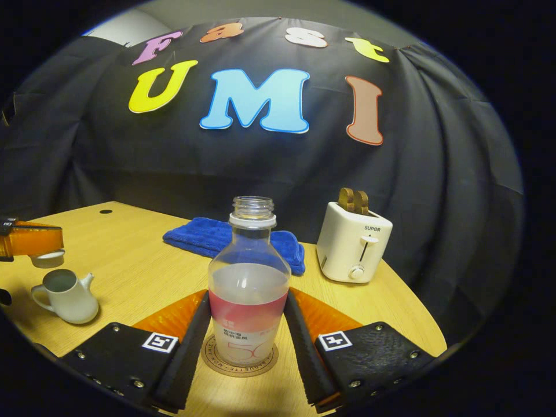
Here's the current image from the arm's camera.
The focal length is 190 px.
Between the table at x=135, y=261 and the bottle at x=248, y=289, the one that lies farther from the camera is the table.
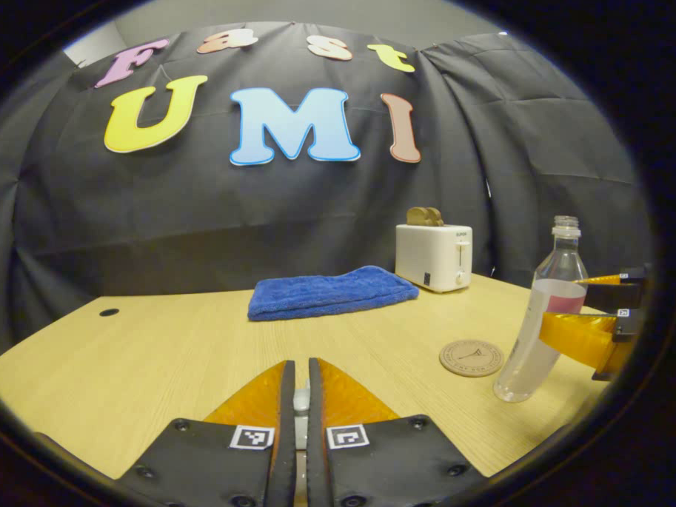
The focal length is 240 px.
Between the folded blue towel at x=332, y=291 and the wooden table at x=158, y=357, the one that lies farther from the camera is the folded blue towel.
